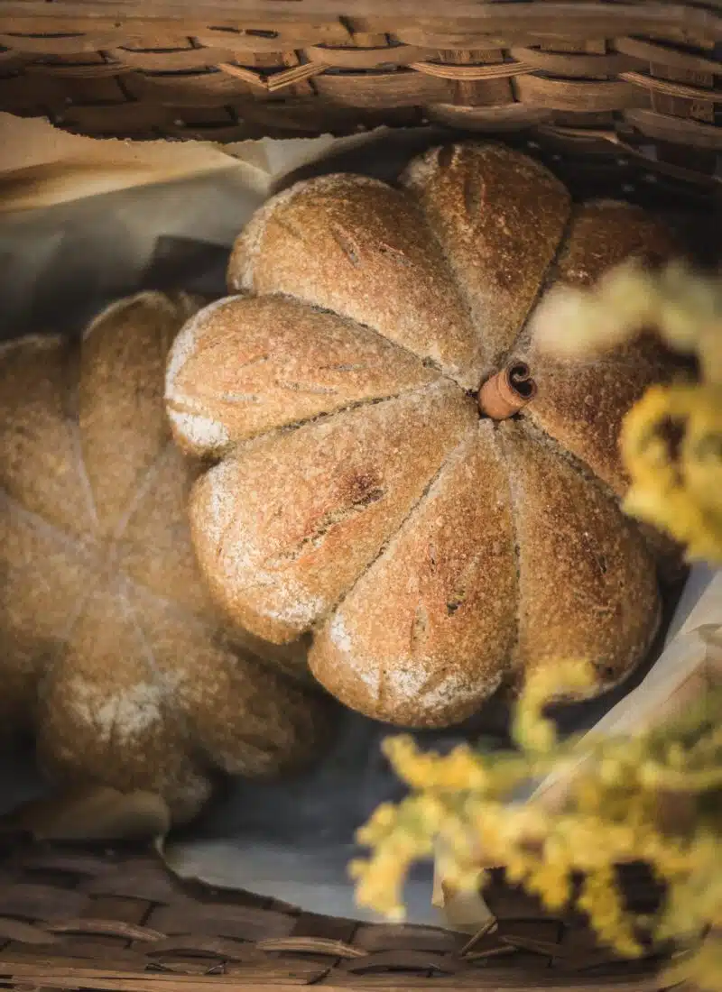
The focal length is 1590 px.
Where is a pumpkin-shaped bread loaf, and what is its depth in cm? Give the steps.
Position in the image: (421, 434)
Edges: (408, 168), (452, 720)
Size in the image = √((452 - 408)² + (720 - 168)²) = 554 px
Real size ≈ 20.5 cm
Depth = focal length · real size / size in the image = 1590 · 20.5 / 554 = 58.8 cm
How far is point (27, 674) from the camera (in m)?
0.674
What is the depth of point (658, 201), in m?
0.645
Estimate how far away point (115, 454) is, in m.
0.654
